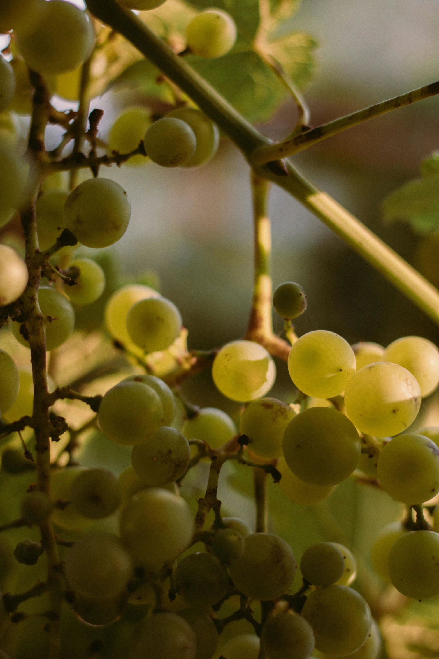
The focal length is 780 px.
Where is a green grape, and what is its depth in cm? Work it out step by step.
Position in the image: (156, 527)
Endpoints: (150, 568), (161, 489)
Apparent size = √((161 − 150)² + (568 − 489)²) = 80 px
Actual size ≈ 1.6 cm
Distance = focal length × actual size / apparent size = 780 × 1.6 / 80 = 15.6 cm
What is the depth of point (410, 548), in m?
0.181
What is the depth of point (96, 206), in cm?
17.3
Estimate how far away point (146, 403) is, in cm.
16.5
